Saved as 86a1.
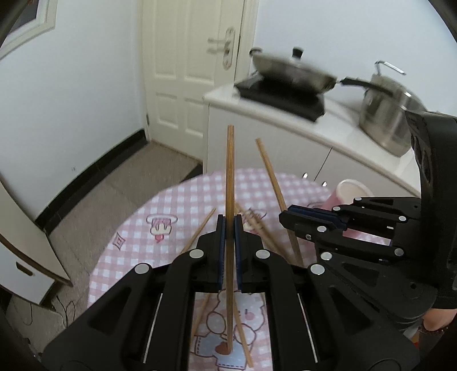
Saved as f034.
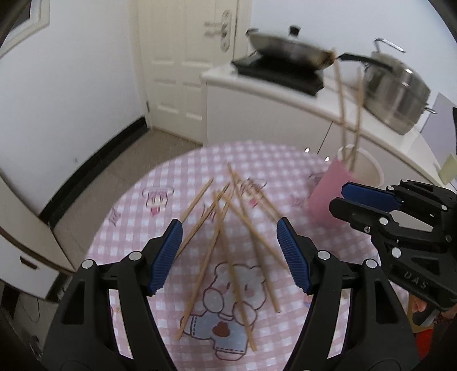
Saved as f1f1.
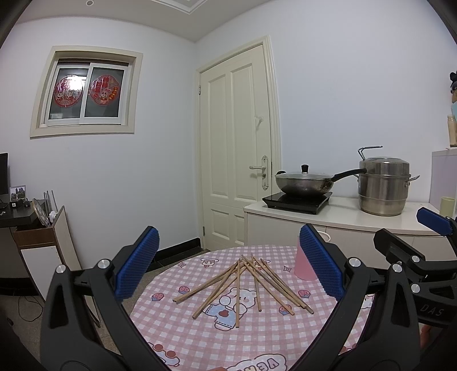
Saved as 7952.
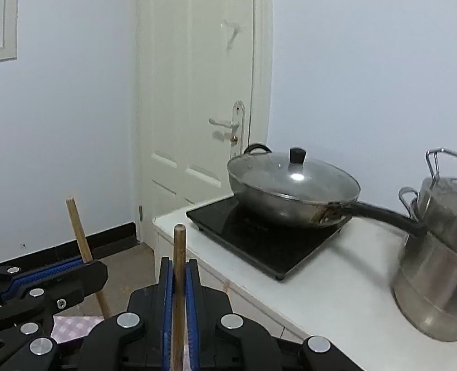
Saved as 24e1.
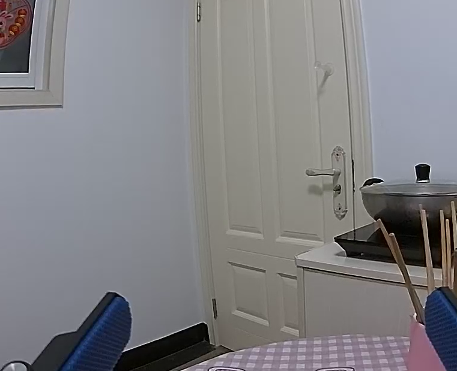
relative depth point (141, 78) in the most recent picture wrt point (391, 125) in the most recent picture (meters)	0.625
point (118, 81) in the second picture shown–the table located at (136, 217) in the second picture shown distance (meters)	1.419
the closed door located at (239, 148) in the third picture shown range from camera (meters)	1.478
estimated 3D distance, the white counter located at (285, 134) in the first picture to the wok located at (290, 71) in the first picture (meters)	0.195
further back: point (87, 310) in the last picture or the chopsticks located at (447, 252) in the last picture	point (87, 310) in the last picture
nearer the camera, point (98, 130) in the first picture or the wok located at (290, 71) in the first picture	wok located at (290, 71) in the first picture
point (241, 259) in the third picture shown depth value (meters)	0.483
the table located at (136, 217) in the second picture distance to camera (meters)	0.238
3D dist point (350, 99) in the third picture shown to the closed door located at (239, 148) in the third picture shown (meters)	0.958
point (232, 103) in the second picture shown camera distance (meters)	0.492
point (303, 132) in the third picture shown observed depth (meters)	1.080
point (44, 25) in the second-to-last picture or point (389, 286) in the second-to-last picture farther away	point (44, 25) in the second-to-last picture
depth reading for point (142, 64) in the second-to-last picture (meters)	1.419
